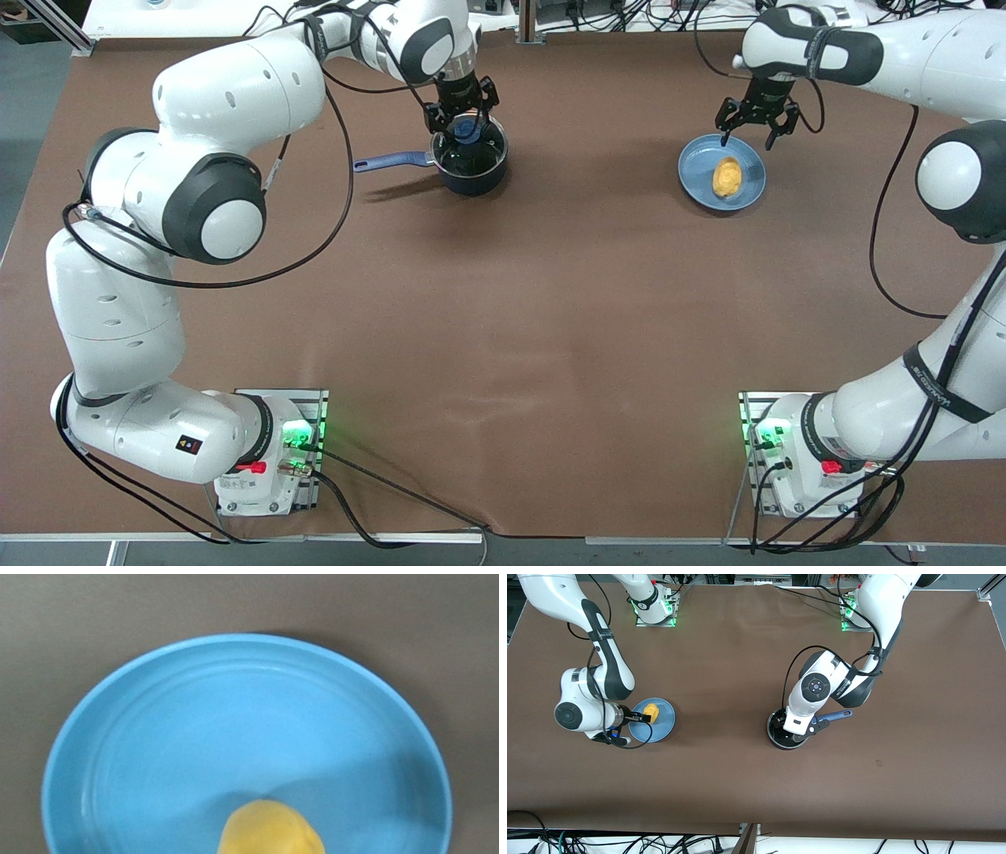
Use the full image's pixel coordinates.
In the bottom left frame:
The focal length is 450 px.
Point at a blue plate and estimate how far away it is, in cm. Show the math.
Location: (175, 766)
Opposite edges: (42, 807), (452, 807)
Span in pixels = 452 − 42 = 410 px
Actual span ≈ 19.6 cm
Depth = focal length × actual span / span in pixels = 450 × 19.6 / 410 = 21.5 cm
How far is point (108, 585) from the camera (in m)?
0.20
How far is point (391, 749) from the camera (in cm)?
22.1
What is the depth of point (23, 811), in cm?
23.9
